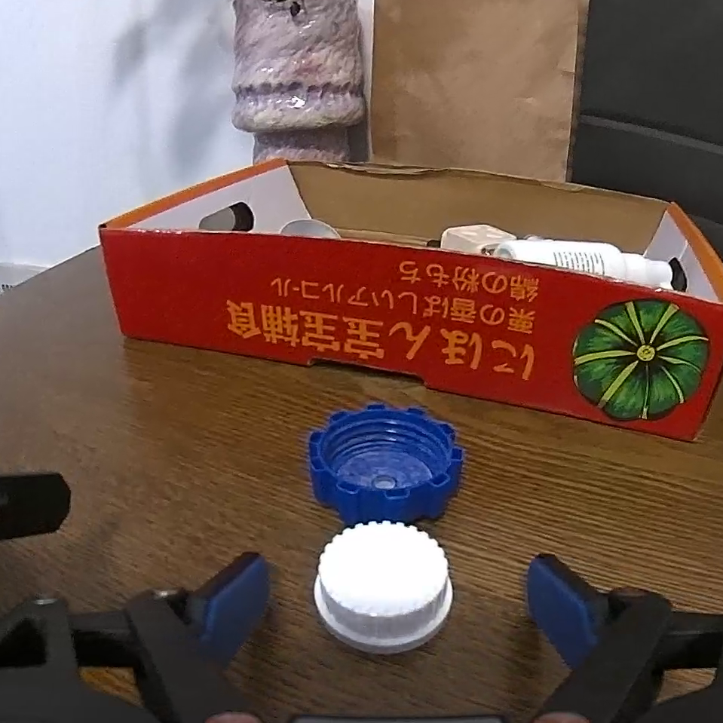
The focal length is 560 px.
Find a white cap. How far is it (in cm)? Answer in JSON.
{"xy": [383, 589], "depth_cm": 14.8}
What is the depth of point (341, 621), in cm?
14.7
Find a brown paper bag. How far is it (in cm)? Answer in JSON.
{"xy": [475, 50], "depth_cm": 41.0}
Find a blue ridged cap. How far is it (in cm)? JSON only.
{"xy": [383, 463], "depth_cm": 20.3}
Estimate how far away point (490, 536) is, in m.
0.190
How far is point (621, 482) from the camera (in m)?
0.213
